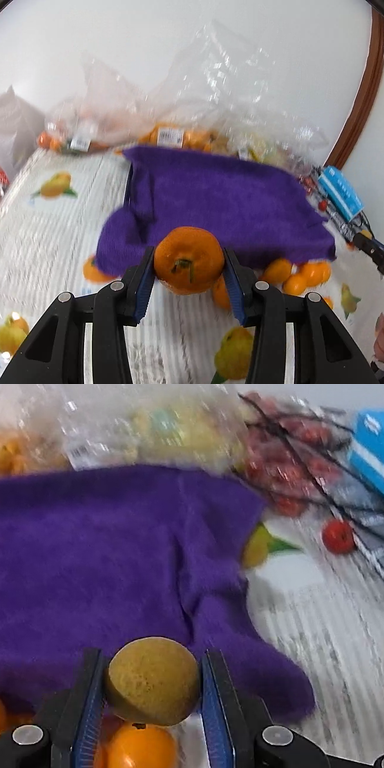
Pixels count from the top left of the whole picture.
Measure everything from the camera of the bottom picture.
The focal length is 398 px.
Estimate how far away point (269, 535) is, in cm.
30.1
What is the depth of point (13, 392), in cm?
36.1
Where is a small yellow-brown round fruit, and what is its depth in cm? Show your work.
Pixel: (153, 680)
Opposite edges: (152, 637), (152, 726)
Apparent size = 726 - 637 = 89 px
Physical size ≈ 2.5 cm
Depth = focal length · physical size / apparent size = 398 · 2.5 / 89 = 11.2 cm
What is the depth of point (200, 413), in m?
0.297
